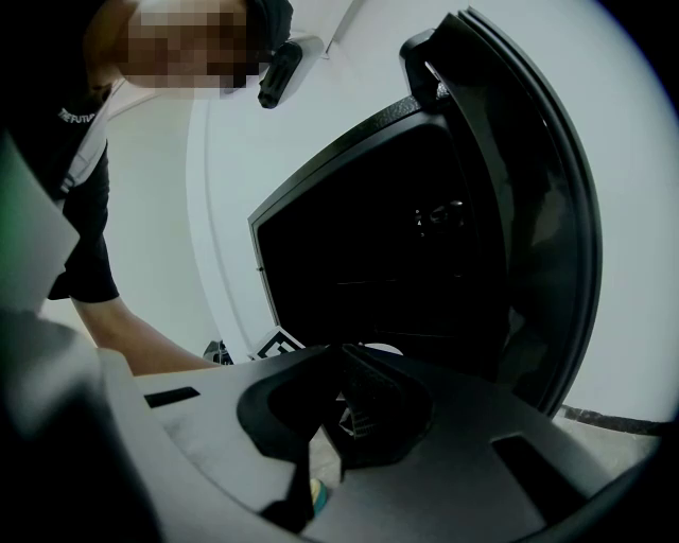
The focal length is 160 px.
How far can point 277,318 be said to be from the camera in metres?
0.297

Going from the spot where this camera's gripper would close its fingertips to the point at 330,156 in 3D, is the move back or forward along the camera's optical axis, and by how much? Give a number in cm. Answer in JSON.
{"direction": "forward", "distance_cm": 3.8}

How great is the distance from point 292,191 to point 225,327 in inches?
26.96

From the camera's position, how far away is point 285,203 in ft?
0.670

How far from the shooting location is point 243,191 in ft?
2.073

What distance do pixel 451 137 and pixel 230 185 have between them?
84.3cm

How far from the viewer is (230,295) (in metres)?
0.601

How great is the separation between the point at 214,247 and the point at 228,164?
1.353 ft

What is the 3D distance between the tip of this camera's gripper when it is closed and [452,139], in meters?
0.175

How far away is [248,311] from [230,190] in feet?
1.826

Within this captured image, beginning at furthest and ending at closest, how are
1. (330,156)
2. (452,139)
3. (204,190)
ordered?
(204,190)
(330,156)
(452,139)

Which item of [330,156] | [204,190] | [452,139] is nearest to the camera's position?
[452,139]

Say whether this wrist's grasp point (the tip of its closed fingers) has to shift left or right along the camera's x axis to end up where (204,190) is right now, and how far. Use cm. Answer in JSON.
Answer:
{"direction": "left", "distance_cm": 61.4}

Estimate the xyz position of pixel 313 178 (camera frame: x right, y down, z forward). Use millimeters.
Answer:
(-31, -101, 166)

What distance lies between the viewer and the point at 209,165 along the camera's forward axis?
1.848 ft

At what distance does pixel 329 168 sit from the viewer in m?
0.150

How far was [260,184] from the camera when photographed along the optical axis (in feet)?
2.171

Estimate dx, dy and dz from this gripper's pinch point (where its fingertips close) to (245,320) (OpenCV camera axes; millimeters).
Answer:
(-409, 176, 514)

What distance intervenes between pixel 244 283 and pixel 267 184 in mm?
476

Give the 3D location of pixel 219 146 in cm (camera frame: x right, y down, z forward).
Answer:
(-61.7, -61.5, 57.5)

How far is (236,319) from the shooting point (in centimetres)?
60.3

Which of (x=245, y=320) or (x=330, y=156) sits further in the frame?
(x=245, y=320)

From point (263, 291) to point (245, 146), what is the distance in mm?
735

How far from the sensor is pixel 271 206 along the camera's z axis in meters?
0.227

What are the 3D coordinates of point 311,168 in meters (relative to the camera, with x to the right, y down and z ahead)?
(-0.034, -0.113, 0.162)
